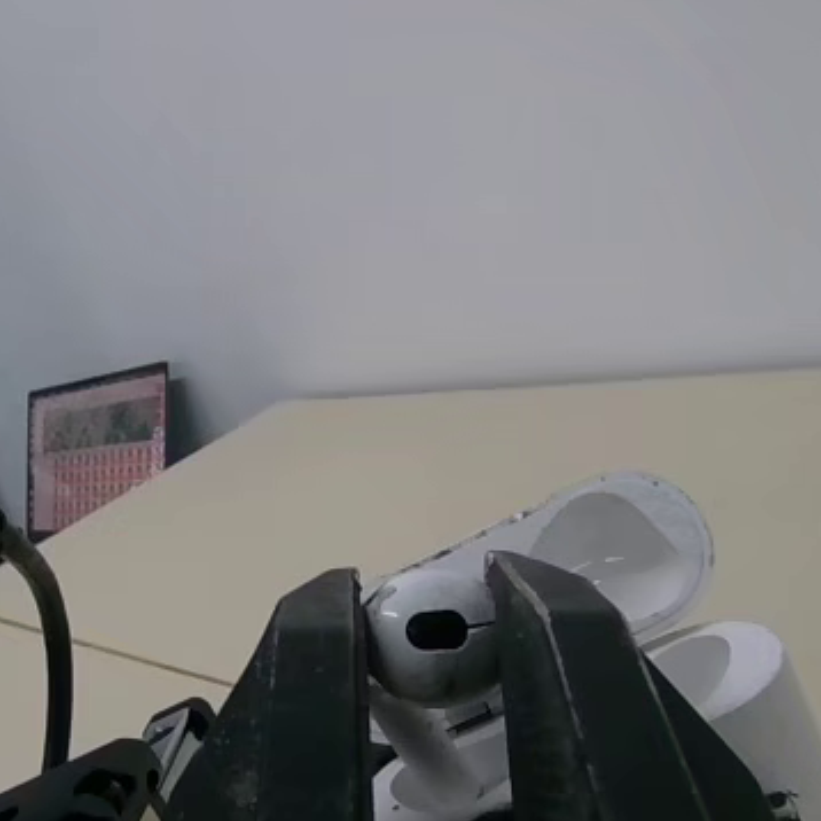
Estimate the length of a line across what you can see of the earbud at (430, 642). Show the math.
True size: about 1.4 cm
Opposite edges: (428, 571), (433, 706)
Size in the image = sqrt((433 - 428)^2 + (706 - 571)^2) = 135 px
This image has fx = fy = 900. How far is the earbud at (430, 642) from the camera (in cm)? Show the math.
Depth = focal length * true size / size in the image = 900 * 1.4 / 135 = 9.3 cm
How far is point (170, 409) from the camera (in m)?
1.05
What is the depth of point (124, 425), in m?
1.07
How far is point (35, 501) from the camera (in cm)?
118.3
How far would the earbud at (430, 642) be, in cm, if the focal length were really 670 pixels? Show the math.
Depth = focal length * true size / size in the image = 670 * 1.4 / 135 = 6.9 cm
